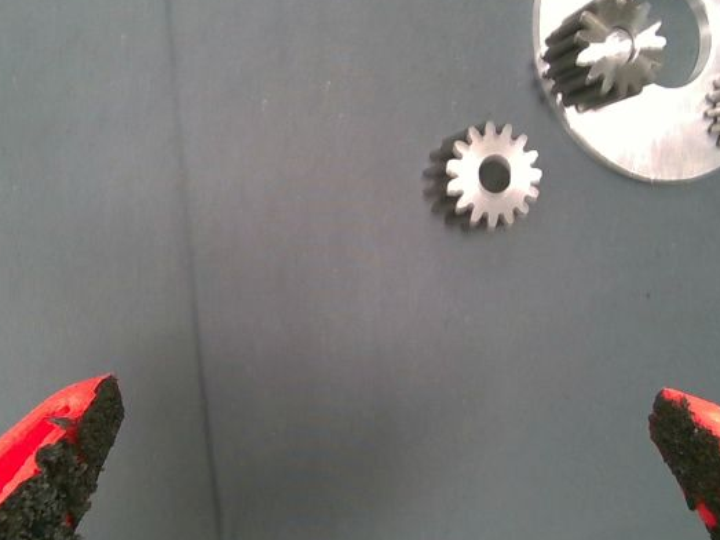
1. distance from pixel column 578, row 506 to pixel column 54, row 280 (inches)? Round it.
11
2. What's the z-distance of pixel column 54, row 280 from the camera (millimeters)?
204
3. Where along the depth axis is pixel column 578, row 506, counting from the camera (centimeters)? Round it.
28
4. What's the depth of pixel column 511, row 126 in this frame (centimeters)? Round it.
23
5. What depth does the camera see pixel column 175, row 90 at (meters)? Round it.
0.21
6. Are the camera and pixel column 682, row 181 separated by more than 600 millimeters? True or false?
false
